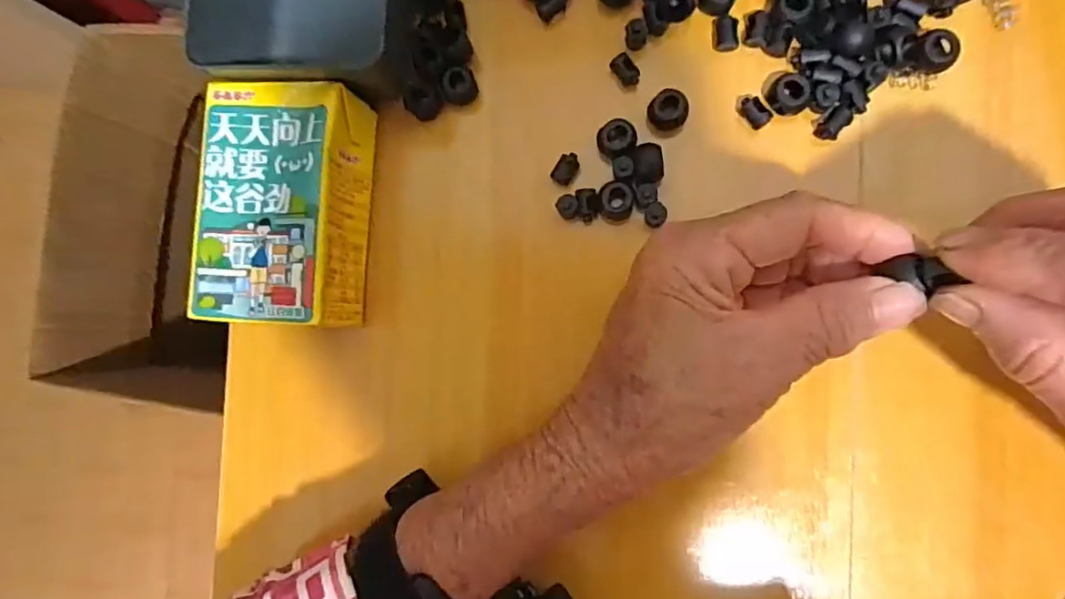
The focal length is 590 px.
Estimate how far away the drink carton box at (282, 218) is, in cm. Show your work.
Endpoints: (285, 81), (285, 324)
Actual size ≈ 11.4 cm
Size in the image = 324 - 81 = 243 px
Depth = focal length × actual size / size in the image = 590 × 11.4 / 243 = 27.7 cm
